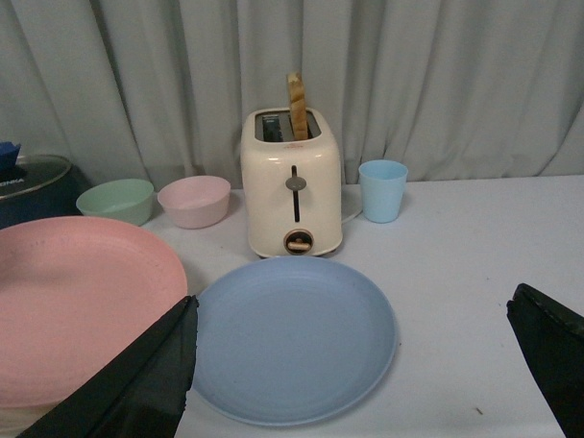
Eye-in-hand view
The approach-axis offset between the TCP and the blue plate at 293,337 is 21.3 cm.
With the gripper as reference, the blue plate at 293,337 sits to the left.
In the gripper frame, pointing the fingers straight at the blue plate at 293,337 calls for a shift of 2.4 cm to the left and 25.4 cm down.
